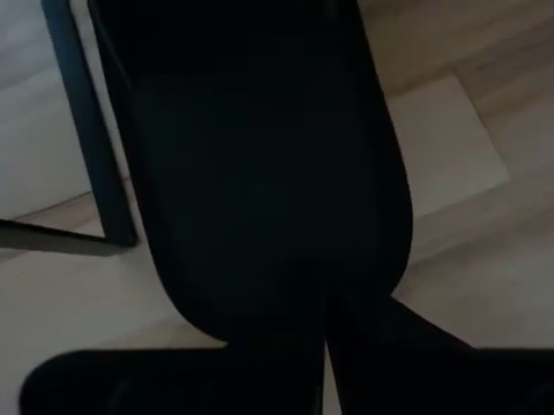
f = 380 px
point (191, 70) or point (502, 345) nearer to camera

Point (502, 345).

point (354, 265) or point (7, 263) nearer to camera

Point (354, 265).

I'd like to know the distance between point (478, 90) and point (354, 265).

2.8 in.

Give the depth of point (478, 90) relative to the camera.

4.7 in.

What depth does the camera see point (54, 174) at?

5.5 in.

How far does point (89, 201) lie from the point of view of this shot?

5.3 in.

